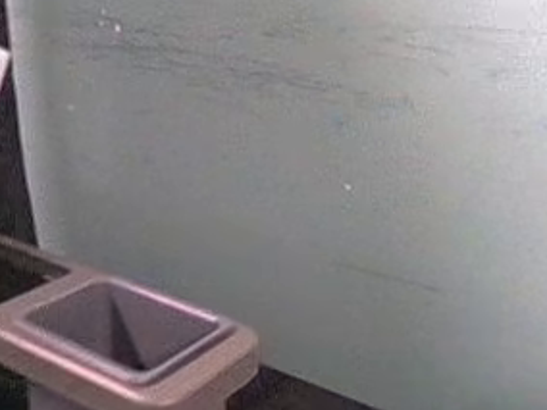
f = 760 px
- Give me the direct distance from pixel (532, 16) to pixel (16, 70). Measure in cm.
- Estimated: 67.0 centimetres.
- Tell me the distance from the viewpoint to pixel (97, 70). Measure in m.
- Looks like 0.948 metres.
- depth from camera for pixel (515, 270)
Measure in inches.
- 29.5 inches.
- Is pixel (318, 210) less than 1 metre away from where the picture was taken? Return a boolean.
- true
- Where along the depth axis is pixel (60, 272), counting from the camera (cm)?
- Maybe 30.8 centimetres.
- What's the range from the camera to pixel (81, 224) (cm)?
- Pixel (81, 224) sits about 104.0 centimetres away.
